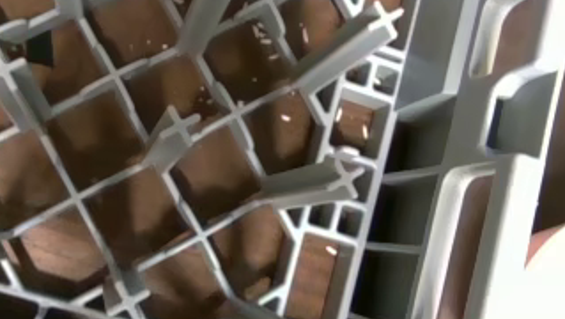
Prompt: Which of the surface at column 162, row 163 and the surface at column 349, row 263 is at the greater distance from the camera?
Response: The surface at column 349, row 263

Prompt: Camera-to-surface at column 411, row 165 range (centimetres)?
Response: 26.6cm

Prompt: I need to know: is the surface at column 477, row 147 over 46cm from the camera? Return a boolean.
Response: False

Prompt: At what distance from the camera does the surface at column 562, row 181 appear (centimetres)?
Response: 31.2cm

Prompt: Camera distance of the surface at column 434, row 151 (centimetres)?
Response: 24.7cm

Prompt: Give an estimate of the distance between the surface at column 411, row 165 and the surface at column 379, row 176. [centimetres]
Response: 1.4cm

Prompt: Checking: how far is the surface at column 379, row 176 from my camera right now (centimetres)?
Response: 27.0cm

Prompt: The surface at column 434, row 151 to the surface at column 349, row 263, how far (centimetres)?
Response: 6.0cm

